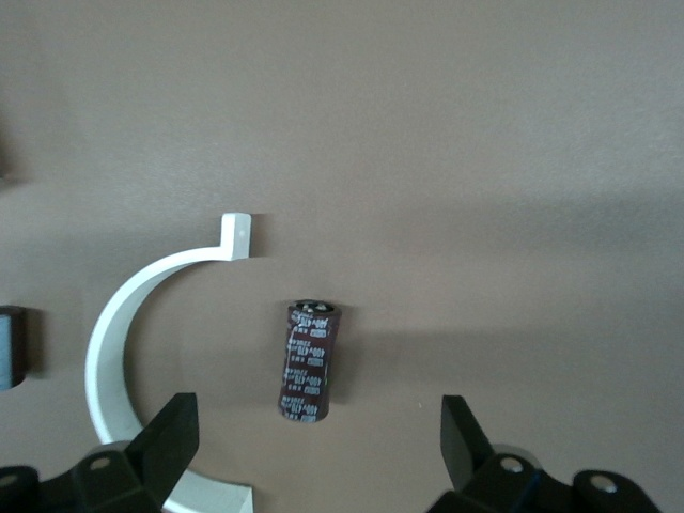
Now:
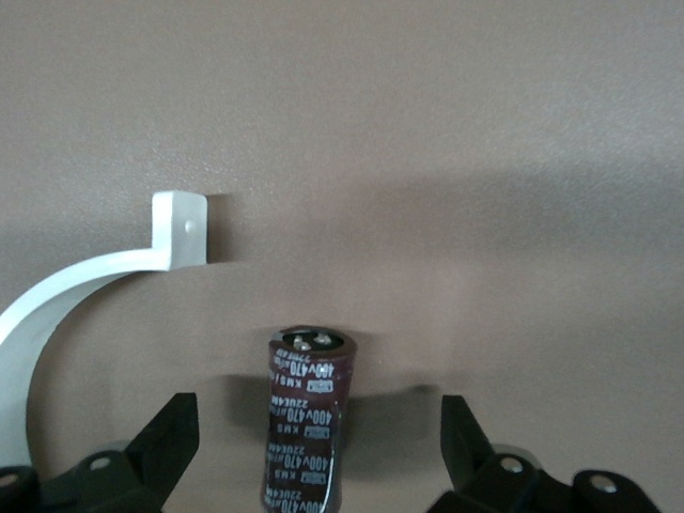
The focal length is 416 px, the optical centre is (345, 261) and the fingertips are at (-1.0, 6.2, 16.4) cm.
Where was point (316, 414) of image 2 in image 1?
[315, 350]
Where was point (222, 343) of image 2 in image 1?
[257, 308]
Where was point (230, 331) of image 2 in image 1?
[261, 301]
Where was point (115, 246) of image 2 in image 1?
[189, 244]
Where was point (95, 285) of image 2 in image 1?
[177, 269]
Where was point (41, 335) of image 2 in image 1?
[137, 301]
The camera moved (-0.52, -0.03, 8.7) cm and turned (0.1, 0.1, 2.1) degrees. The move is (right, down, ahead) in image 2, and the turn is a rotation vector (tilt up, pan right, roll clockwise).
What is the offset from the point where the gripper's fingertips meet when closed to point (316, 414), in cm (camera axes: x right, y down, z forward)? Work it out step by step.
In image 1: (315, 350)
Lens distortion: small
Corrected for the turn = (315, 350) rotated by (-0.1, -0.1, -2.1) degrees = (318, 352)
Parallax in y = 352 - 414 = -62 px
Pixels from centre = 352 - 261 = 91 px
Depth = (focal length * move down - pixels from centre * move ahead) / parallax = (416 * (-0.03) - 91 * 8.7) / (-62) = (-12.48 - 791.7) / (-62) = -804.18 / (-62) = 13.0 cm
Right of the camera = (x - centre x) * depth / focal length = (316 - 345) * 13.0 / 416 = -0.9 cm
Down from the camera = (y - centre y) * depth / focal length = (414 - 261) * 13.0 / 416 = 4.8 cm
Offset = (right, down, depth) - fingertips = (-0.9, 4.8, 13.0) - (-1.0, 6.2, 16.4) = (0.1, -1.4, -3.4) cm
Would closing now pinch that exact spot? maybe
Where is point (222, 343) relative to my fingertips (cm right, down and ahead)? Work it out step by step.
In image 1: (257, 308)
Lens distortion: small
Corrected for the turn = (257, 308) rotated by (-0.1, -0.1, -2.1) degrees = (258, 312)
Parallax in x = 258 - 222 = 36 px
Pixels from centre = 258 - 345 = -87 px
Depth = (focal length * move right - pixels from centre * move ahead) / parallax = (416 * (-0.52) - (-87) * 8.7) / 36 = (-216.32 - (-756.9)) / 36 = 540.58 / 36 = 15.0 cm
Right of the camera = (x - centre x) * depth / focal length = (222 - 345) * 15.0 / 416 = -4.4 cm
Down from the camera = (y - centre y) * depth / focal length = (343 - 261) * 15.0 / 416 = 3.0 cm
Offset = (right, down, depth) - fingertips = (-4.4, 3.0, 15.0) - (-1.0, 6.2, 16.4) = (-3.4, -3.2, -1.4) cm
Would closing now pinch that exact spot? no
